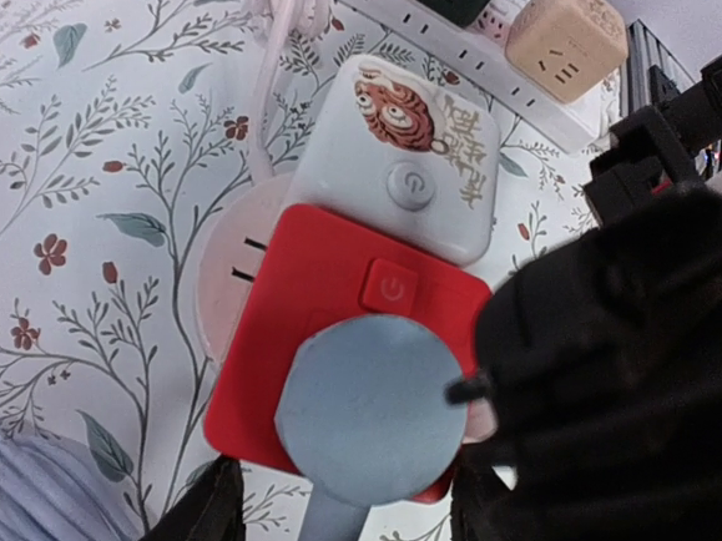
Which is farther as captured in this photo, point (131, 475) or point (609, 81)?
point (609, 81)

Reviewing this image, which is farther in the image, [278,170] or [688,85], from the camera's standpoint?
[688,85]

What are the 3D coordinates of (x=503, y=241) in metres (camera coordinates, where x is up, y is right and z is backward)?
(0.016, 0.080, -0.229)

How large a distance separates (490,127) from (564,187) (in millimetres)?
172

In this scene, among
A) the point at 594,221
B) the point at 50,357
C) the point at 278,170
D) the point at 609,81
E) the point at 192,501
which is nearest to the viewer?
the point at 192,501

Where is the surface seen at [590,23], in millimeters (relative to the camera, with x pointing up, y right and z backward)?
(135, 128, -184)

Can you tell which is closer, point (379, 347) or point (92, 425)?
point (379, 347)

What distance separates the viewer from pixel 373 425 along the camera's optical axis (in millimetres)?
70

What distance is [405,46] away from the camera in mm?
245

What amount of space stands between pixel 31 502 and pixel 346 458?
152 millimetres

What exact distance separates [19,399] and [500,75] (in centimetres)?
30.8

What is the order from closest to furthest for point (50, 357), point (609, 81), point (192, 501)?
point (192, 501) → point (50, 357) → point (609, 81)

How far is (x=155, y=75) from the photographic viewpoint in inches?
7.15

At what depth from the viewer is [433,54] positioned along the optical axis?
9.81 inches

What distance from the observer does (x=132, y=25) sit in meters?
0.184

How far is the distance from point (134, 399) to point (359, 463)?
0.120 metres

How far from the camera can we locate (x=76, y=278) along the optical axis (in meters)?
0.148

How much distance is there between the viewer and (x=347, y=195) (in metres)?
0.101

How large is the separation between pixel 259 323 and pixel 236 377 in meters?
0.012

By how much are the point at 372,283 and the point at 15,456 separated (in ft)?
0.527

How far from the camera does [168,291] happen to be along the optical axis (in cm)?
16.2

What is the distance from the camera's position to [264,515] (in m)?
0.152

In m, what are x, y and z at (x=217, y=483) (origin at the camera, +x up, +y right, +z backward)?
(-0.044, -0.029, -0.076)
